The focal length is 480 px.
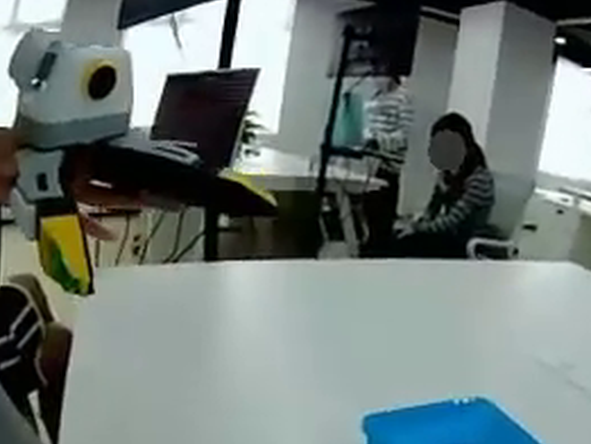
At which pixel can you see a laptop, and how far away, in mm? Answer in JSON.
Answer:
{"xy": [202, 116], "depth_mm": 1024}

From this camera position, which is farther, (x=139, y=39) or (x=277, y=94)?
(x=277, y=94)

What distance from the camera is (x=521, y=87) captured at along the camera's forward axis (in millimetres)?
4097

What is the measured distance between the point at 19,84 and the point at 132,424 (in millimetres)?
290

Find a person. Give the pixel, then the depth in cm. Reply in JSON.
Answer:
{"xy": [456, 184], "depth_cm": 217.4}

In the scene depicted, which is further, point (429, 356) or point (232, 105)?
point (232, 105)

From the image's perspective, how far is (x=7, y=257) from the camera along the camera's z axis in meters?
3.183

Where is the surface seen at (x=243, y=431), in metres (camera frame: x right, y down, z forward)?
(-0.050, 0.177, 0.383)

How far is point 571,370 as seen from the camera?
20.86 inches

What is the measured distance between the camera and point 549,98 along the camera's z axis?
421.3 cm

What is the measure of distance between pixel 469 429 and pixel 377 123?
77.57 inches

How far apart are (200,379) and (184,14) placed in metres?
4.388

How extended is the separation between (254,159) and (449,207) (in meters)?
1.470

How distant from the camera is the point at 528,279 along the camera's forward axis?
946 mm

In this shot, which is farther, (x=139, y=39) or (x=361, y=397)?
(x=139, y=39)

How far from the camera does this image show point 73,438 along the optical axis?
0.350m

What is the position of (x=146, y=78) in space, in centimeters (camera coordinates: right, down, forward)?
(-141.6, -138.0, 420.9)

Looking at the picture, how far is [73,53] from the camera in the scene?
0.866 ft

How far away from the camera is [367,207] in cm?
265.6
